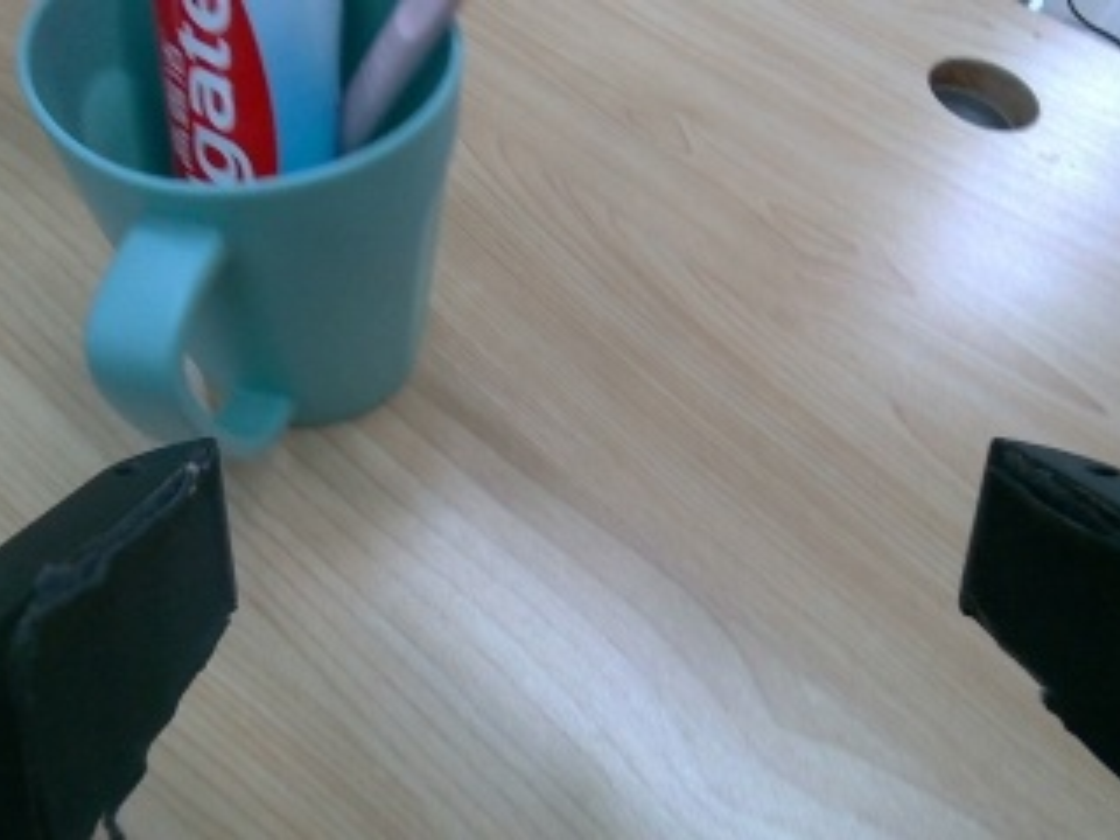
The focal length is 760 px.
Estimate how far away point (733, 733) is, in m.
0.194
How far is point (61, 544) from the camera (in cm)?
6.5
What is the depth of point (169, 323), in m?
0.131
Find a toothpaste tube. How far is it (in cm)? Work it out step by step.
Location: (246, 50)
Endpoints: (166, 92), (337, 92)
Apparent size = 337 − 166 = 171 px
True size ≈ 3.6 cm
Depth = focal length × true size ÷ apparent size = 760 × 3.6 ÷ 171 = 16.0 cm
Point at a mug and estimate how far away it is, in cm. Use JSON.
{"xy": [264, 288], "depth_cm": 15.9}
